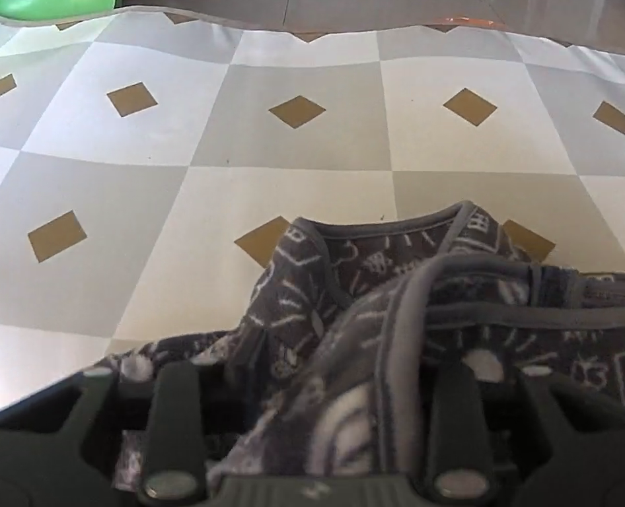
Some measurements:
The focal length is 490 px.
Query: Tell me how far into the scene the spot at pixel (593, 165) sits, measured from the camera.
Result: 397 mm
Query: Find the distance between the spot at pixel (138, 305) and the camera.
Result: 295 mm
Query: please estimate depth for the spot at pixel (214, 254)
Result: 330 mm
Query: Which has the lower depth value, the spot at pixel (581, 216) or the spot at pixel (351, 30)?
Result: the spot at pixel (581, 216)
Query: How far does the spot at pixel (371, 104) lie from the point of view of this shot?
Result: 468 mm
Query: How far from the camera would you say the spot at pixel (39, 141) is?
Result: 412 mm
